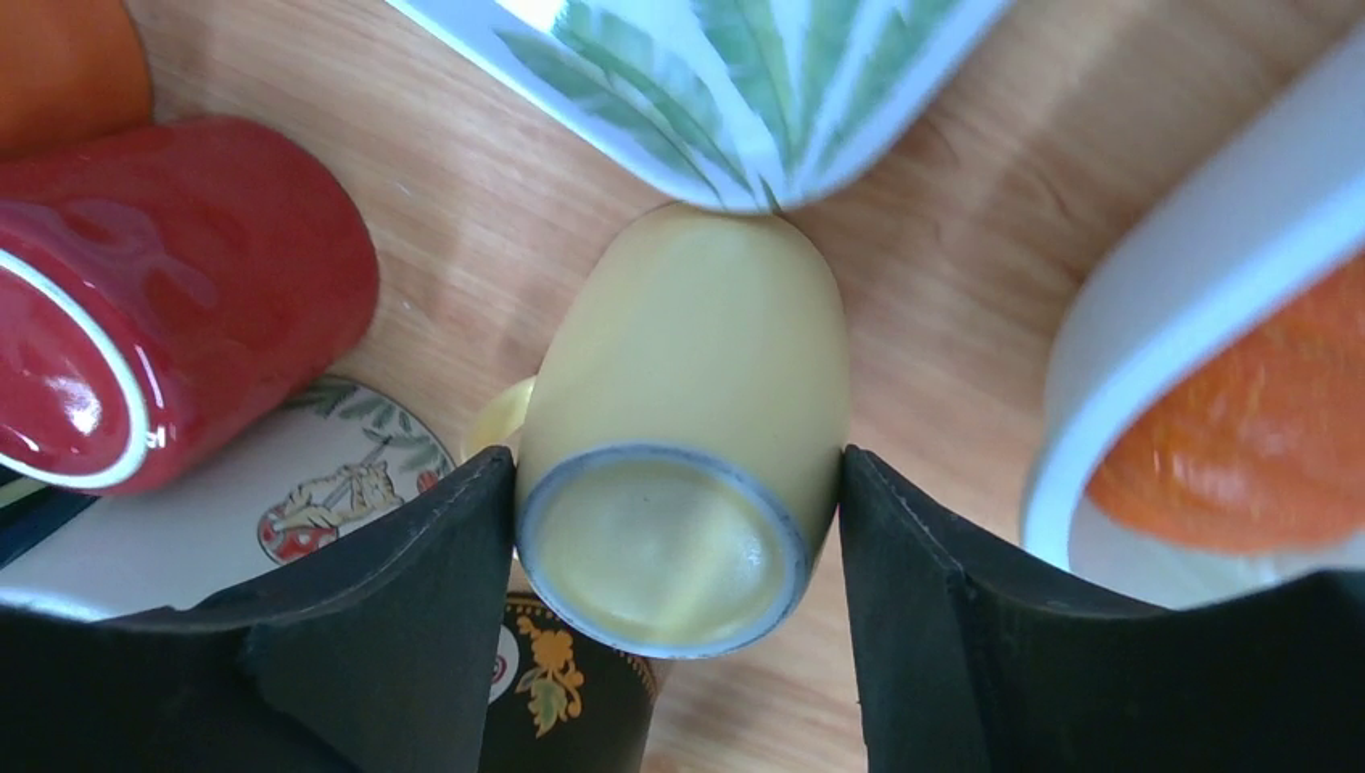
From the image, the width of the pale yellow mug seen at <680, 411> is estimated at 70 mm.
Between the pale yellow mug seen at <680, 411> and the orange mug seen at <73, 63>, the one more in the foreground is the pale yellow mug.
